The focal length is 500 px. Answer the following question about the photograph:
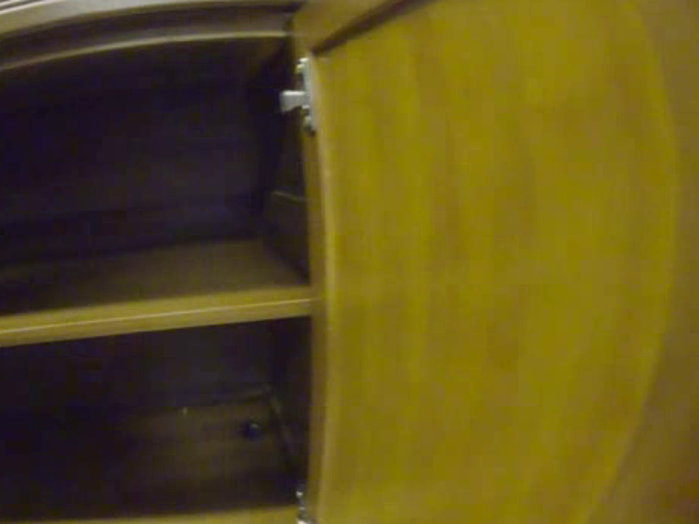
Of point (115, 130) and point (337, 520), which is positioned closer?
point (337, 520)

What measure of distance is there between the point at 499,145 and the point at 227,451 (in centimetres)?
57.6

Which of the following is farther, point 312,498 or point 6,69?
point 312,498

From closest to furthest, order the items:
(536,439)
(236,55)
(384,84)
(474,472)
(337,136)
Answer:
(536,439) → (474,472) → (384,84) → (337,136) → (236,55)

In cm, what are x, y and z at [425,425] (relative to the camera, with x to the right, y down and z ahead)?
(4.0, 8.4, 22.0)

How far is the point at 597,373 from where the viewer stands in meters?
0.13

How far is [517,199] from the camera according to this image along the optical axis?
156 mm

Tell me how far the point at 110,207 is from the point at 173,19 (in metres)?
0.35

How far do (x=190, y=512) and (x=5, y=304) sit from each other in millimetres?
329

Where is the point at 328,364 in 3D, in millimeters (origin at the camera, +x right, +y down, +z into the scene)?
(-13, 79, 330)

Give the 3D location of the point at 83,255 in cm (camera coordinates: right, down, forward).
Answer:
(-32.2, -1.8, 54.0)

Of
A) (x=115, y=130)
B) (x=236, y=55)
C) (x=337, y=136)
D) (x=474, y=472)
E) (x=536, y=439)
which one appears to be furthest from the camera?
(x=115, y=130)

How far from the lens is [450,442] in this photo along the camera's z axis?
7.86 inches

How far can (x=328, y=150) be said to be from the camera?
0.29 meters

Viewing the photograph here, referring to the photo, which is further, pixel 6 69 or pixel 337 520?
pixel 337 520

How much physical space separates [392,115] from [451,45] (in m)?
0.06

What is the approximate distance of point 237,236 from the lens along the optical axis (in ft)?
2.02

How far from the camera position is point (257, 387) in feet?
2.39

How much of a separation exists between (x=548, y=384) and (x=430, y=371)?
0.08 metres

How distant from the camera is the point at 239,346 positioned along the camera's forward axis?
701 mm

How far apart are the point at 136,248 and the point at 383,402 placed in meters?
0.42

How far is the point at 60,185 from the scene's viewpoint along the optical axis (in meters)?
0.53

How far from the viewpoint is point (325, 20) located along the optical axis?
0.818 ft
